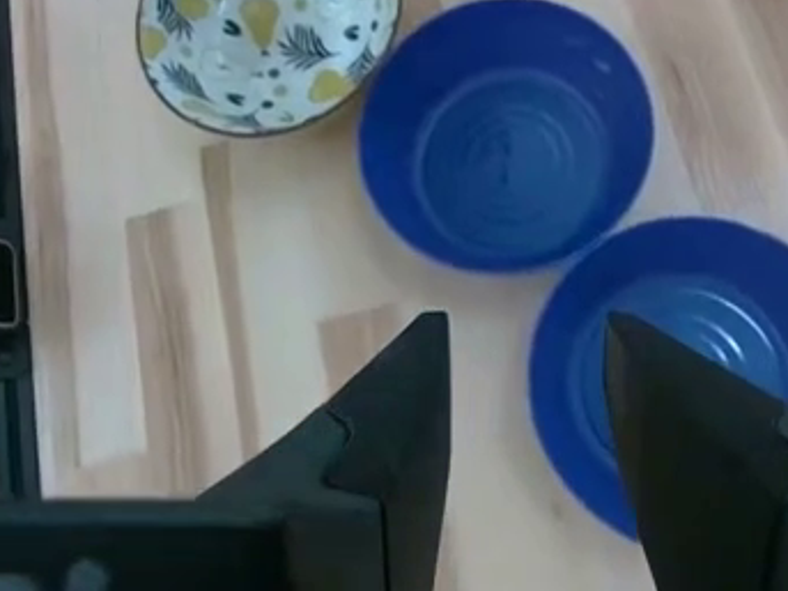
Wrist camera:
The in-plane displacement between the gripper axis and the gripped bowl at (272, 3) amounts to 10 cm to the left and 2 cm up.
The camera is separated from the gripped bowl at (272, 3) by 37 cm.
